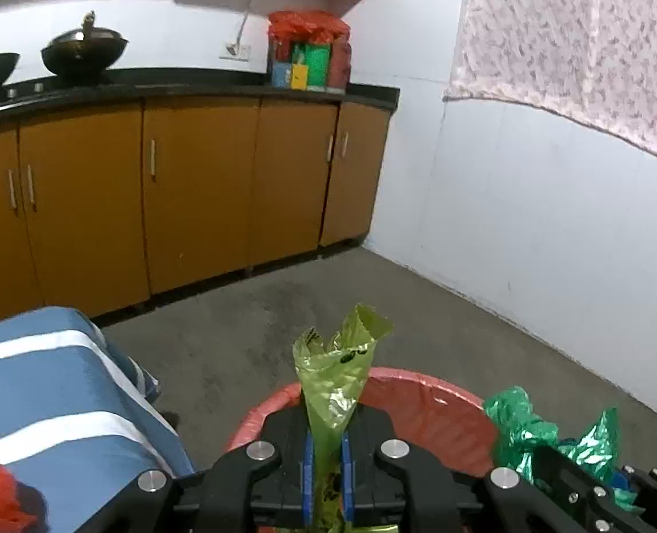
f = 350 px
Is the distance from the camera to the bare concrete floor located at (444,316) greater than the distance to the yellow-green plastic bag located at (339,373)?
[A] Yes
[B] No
[A] Yes

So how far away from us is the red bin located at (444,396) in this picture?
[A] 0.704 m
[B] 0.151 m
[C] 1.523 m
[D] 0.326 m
[D] 0.326 m

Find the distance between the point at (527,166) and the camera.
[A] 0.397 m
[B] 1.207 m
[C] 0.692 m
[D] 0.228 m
[B] 1.207 m

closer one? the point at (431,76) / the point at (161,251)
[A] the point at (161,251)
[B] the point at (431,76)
[A] the point at (161,251)

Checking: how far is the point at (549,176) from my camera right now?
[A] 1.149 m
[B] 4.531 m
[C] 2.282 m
[A] 1.149 m

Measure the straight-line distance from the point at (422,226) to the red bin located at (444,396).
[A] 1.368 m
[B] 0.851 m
[A] 1.368 m

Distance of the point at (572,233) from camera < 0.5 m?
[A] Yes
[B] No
[B] No

